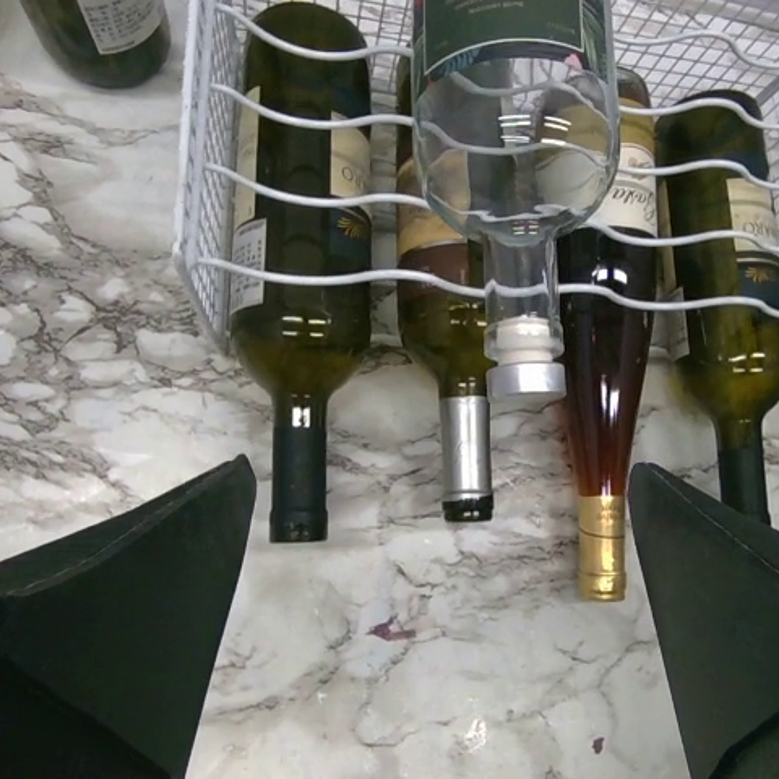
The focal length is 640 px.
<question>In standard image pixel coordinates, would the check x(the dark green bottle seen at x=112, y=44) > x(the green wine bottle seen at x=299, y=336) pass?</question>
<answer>No.</answer>
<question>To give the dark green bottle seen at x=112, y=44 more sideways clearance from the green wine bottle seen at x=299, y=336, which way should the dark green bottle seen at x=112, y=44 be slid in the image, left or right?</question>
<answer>Left.</answer>
